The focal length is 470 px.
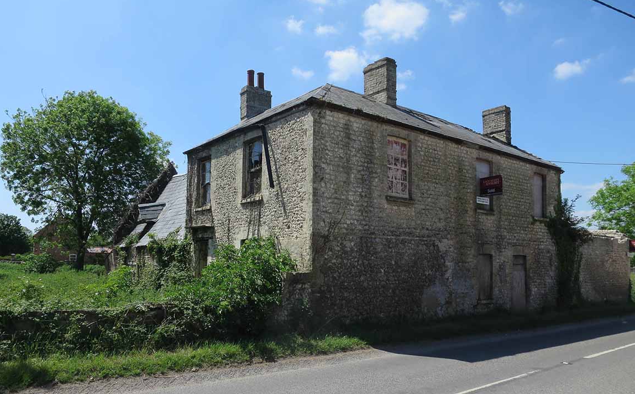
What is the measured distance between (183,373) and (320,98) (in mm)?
7709

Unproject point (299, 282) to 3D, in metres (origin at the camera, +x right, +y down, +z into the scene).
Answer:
(-0.43, 2.02, 11.20)

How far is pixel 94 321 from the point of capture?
8.51m

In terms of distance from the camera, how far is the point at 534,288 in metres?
18.3

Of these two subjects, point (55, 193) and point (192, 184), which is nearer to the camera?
point (192, 184)

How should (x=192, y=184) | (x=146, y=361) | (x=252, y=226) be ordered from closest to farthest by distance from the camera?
(x=146, y=361) < (x=252, y=226) < (x=192, y=184)

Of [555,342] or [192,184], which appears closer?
[555,342]

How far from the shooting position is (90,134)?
3366 cm

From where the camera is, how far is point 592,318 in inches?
676

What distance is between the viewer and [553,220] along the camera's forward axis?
1951 centimetres

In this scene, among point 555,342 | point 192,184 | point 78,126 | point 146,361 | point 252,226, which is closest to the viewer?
point 146,361

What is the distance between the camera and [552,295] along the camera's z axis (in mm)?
19141

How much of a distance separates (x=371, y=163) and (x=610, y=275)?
1588 centimetres

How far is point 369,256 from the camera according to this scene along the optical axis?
12.7m

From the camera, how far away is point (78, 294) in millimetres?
10783

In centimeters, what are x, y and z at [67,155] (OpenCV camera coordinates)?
(-1757, -292, 3346)

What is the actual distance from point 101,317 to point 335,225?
5.81 meters

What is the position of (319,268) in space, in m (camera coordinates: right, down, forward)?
(0.06, 1.77, 11.68)

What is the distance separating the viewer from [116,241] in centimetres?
2861

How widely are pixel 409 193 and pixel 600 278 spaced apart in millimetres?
13232

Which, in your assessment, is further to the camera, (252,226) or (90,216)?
(90,216)

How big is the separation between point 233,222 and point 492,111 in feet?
48.2

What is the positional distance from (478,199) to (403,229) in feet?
12.8
